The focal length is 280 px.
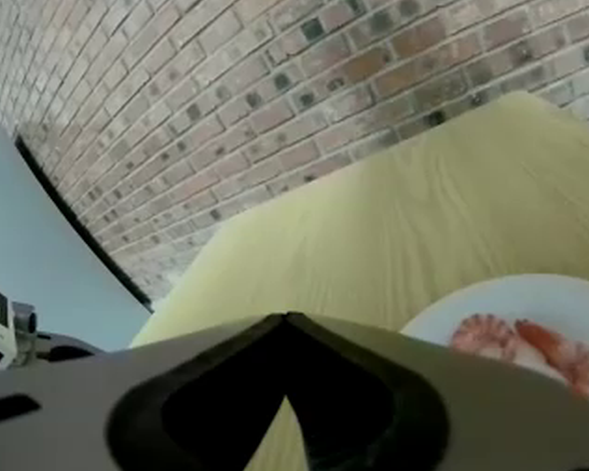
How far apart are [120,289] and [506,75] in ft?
5.550

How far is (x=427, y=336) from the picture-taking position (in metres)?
0.166

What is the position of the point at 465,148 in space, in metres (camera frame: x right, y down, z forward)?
(0.212, -0.100, 0.305)

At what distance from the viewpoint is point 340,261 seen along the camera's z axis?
290 mm

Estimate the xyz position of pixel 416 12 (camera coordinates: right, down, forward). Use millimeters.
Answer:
(247, -420, 411)

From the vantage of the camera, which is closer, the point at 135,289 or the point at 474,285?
the point at 474,285

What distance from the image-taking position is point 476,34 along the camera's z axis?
16.00 inches

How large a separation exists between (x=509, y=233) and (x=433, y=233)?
6.6 cm

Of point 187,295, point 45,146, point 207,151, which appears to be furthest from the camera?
point 45,146

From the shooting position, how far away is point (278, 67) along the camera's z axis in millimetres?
551

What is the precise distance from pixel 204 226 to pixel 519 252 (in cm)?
91.3

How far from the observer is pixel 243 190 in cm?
80.7

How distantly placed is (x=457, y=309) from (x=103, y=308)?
1.486m

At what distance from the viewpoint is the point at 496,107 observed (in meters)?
0.325

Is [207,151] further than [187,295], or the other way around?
[207,151]

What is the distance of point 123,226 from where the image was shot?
3.616ft

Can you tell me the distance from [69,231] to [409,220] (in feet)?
4.743

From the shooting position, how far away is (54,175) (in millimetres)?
1049

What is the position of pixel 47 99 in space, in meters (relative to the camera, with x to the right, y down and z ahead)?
(-0.963, -0.476, 0.776)

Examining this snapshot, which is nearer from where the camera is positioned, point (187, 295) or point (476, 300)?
point (476, 300)

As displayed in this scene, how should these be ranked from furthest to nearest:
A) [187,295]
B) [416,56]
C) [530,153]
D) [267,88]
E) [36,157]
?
[36,157] > [267,88] > [416,56] > [187,295] > [530,153]

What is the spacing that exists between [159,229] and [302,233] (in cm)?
85.3

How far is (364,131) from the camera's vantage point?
60.3 cm
